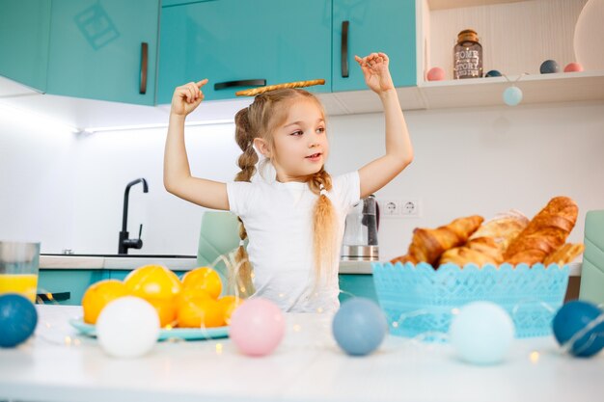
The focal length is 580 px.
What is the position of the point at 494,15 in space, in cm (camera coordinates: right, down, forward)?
(76, -73, 229)

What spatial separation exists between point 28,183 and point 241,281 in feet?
5.23

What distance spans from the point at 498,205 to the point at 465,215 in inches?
5.2

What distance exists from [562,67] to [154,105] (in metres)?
1.59

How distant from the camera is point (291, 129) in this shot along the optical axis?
4.78ft

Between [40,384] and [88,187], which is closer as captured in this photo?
[40,384]

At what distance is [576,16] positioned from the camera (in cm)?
219

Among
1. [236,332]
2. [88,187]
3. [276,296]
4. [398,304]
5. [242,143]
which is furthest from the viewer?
[88,187]

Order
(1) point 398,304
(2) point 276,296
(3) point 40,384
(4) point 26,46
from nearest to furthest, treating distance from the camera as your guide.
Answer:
1. (3) point 40,384
2. (1) point 398,304
3. (2) point 276,296
4. (4) point 26,46

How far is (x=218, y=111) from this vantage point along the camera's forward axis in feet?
7.86

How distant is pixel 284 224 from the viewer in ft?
4.50

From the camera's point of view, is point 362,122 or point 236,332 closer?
point 236,332

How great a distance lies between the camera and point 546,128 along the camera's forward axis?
2.19m

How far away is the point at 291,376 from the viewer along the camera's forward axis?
426mm

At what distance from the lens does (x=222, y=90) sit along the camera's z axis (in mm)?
2236

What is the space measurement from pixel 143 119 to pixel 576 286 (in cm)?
185

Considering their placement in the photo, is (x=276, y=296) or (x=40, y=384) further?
(x=276, y=296)

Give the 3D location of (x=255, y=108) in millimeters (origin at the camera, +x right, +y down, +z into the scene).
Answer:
(-130, -257, 1604)

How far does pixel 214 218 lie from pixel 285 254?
621 millimetres

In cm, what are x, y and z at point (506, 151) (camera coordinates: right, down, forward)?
(79, -19, 223)

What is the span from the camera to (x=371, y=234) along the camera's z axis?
7.13 feet

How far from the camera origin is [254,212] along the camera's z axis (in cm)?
141

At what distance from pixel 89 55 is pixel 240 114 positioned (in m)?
0.95
